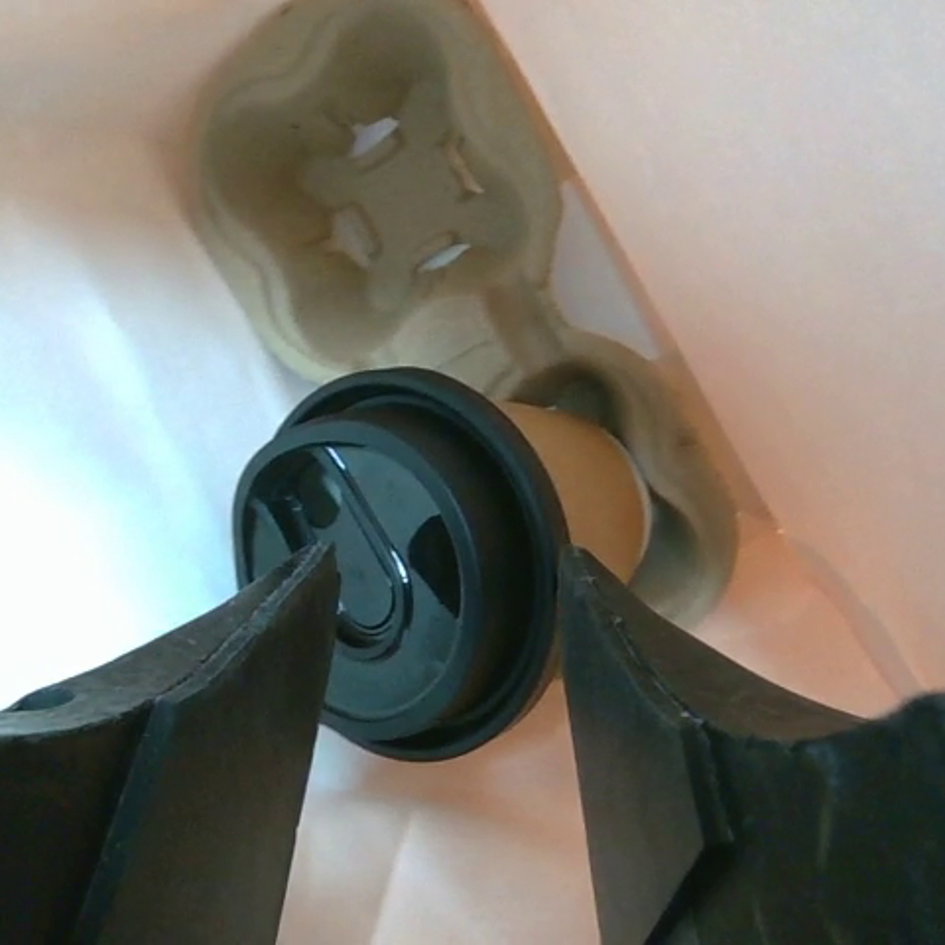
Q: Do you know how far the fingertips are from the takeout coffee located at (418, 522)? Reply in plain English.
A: The takeout coffee located at (418, 522) is 3.4 centimetres away.
